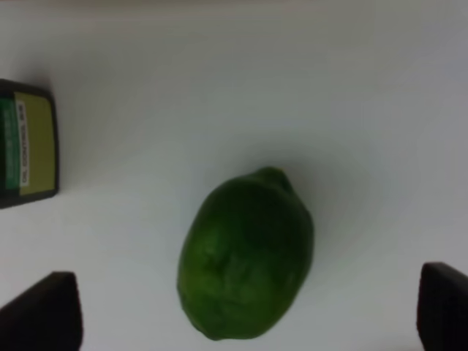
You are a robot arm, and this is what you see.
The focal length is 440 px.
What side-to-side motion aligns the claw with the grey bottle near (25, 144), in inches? Left 4.4 in
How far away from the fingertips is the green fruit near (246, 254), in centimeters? 8.0 cm
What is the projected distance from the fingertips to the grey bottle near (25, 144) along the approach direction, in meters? 0.122 m
